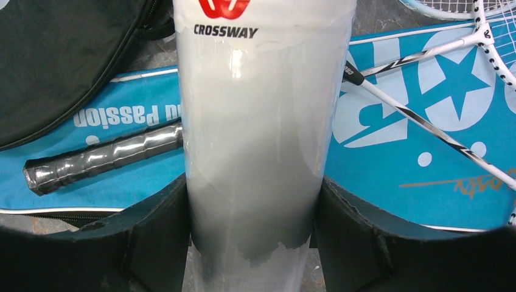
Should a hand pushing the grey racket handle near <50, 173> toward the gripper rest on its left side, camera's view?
Yes.
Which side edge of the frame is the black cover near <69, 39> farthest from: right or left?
Right.
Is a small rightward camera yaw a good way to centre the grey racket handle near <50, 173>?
No.
